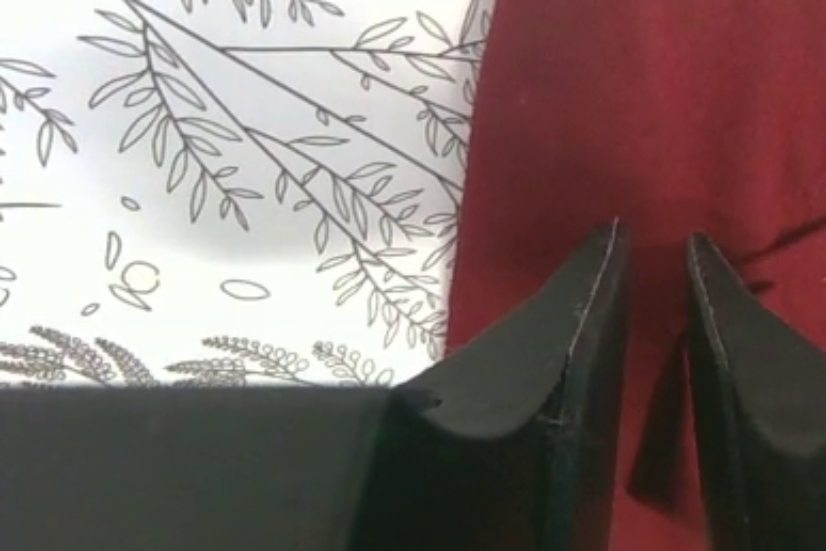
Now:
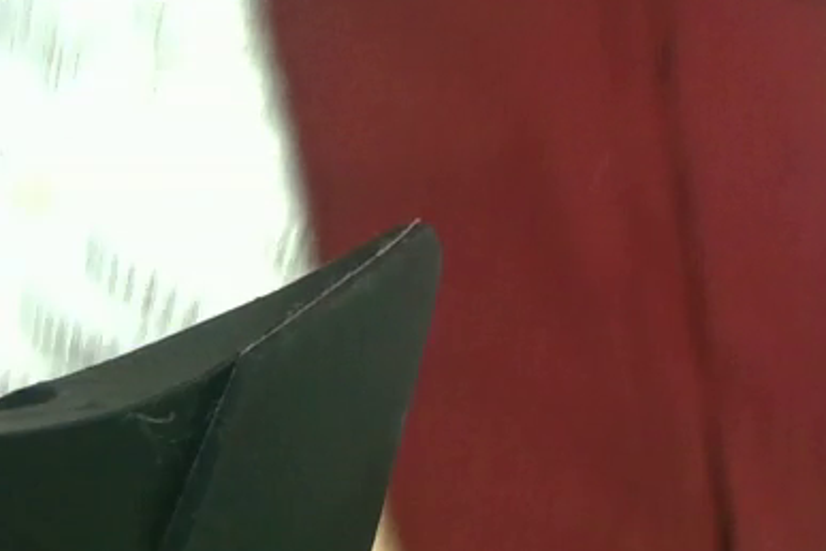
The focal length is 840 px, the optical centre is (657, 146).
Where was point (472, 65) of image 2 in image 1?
out of view
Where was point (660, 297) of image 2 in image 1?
out of view
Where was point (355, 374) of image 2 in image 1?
on the gripper
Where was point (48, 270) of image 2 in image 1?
out of view
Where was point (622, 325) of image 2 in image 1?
out of view
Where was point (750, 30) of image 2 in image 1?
out of view
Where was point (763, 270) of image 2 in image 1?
out of view
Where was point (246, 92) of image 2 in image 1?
out of view
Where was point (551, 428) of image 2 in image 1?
out of view
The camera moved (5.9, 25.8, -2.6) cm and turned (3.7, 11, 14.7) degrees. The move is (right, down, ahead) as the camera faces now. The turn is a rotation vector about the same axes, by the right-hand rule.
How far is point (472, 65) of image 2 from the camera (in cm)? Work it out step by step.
In image 1: out of view, so can't triangulate
Depth: about 25.3 cm
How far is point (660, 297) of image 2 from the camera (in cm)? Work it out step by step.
In image 1: out of view, so can't triangulate
Depth: about 31.4 cm
